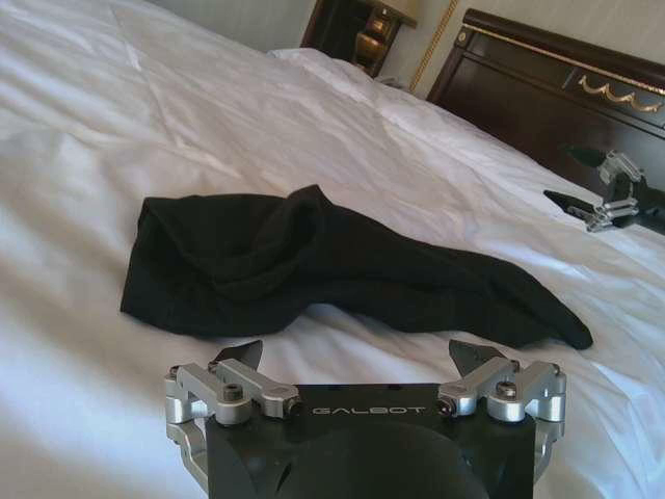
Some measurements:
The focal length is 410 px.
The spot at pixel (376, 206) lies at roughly 561 millimeters from the camera.
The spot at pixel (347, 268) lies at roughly 324 millimeters from the camera.
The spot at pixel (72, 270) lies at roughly 246 millimeters from the camera.
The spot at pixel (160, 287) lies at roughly 256 millimeters from the camera.
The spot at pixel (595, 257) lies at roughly 820 millimeters from the camera.
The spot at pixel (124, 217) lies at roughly 308 millimeters from the camera.
